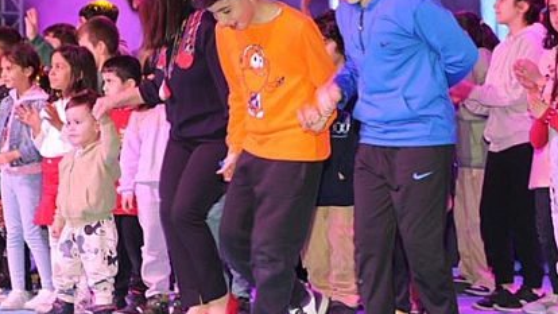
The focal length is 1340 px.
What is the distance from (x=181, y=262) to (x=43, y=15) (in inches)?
318

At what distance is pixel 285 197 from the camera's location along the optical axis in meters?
4.49

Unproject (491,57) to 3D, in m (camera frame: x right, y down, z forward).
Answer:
(1.10, -0.51, 6.93)

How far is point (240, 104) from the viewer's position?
4.81m

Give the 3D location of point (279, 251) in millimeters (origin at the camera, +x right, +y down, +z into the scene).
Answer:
(2, 314, 4488)

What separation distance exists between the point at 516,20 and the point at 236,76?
226 centimetres

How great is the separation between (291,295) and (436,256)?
2.03 feet

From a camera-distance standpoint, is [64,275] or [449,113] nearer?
[449,113]

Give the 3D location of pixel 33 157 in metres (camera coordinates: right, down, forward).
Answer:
(-1.20, 0.00, 6.54)

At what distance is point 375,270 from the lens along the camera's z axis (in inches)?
171

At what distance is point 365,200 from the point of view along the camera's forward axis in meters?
4.37

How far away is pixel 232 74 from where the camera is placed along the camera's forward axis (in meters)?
4.79

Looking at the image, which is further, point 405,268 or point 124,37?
point 124,37

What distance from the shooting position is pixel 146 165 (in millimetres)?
5998

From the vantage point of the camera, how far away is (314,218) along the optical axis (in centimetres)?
598

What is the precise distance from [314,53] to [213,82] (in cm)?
87

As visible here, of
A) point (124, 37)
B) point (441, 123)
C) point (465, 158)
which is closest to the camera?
point (441, 123)

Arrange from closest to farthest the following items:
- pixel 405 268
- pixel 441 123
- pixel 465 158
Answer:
pixel 441 123 < pixel 405 268 < pixel 465 158

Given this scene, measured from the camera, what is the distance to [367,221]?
4355 millimetres

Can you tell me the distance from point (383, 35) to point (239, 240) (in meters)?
0.93

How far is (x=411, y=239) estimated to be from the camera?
4274 millimetres

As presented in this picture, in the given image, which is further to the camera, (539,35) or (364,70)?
(539,35)

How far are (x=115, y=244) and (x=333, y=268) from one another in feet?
3.17
